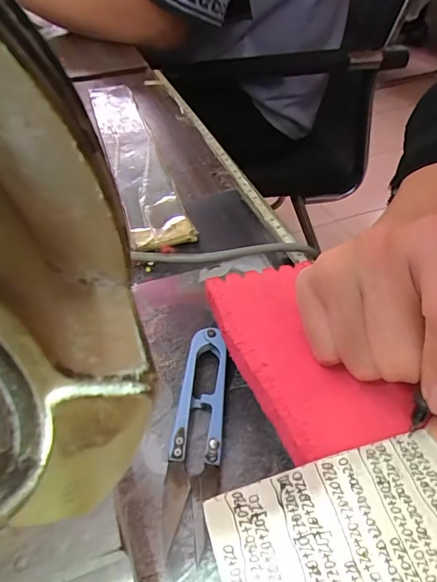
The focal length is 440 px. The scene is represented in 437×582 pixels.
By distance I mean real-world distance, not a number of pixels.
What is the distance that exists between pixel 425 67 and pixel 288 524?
223.8 cm

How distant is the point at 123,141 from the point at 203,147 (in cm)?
7.0

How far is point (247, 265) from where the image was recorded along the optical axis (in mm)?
283

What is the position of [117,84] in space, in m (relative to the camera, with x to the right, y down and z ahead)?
(-0.107, -0.218, 0.464)

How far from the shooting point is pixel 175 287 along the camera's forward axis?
0.266 meters

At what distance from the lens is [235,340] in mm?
208

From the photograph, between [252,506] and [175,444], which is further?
[175,444]

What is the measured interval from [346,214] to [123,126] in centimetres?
106.1

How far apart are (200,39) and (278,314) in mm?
446

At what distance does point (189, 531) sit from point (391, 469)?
81mm

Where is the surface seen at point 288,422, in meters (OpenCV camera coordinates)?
(0.028, 0.052, 0.176)

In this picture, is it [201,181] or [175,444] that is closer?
[175,444]

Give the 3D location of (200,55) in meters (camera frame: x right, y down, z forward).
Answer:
(-0.023, -0.306, 0.570)

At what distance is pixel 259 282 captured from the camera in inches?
9.83

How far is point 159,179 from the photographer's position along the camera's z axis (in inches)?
13.47

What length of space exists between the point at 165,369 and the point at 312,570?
0.378 feet

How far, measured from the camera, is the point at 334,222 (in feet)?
4.428

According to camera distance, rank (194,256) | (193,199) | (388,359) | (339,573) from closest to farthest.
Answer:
1. (339,573)
2. (388,359)
3. (194,256)
4. (193,199)

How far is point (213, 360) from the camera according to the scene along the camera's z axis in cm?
23.0

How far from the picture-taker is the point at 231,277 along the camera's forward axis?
24.9 cm

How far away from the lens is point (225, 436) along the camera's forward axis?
20.1cm

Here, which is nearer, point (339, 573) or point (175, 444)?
point (339, 573)

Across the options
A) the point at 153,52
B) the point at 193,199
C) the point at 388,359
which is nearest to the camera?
the point at 388,359
